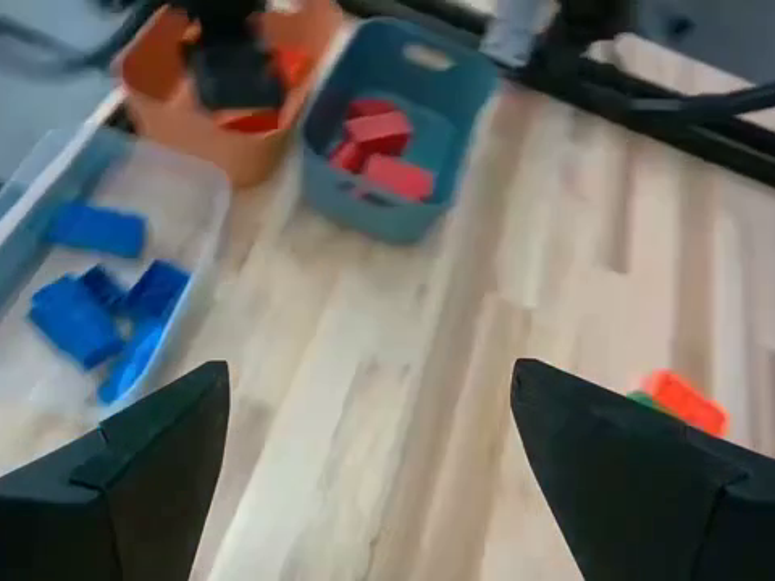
### How wide do my fingers need to spread to hold the blue block located at (92, 228), in cm? Just the number.
3.4

### Quick one: the teal bin or the blue block located at (92, 228), which is farther out from the camera?
teal bin

### Find the distance between the orange block located at (674, 392) and the camera. In cm, please. Just the number.
43.4

### Length of the blue block located at (92, 228) (longest side), in cm? Just the number.
7.4

